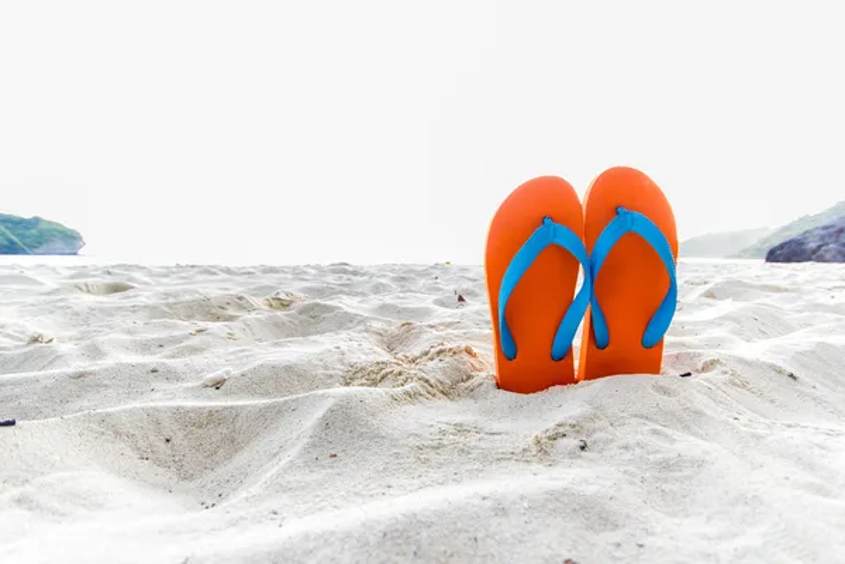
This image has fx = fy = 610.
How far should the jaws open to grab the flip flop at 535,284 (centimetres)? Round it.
10 centimetres

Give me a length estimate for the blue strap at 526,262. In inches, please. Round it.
5 inches

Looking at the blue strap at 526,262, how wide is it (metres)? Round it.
0.09 metres

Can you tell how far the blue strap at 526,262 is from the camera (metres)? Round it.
0.61 metres

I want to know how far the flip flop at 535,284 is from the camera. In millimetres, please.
626 millimetres

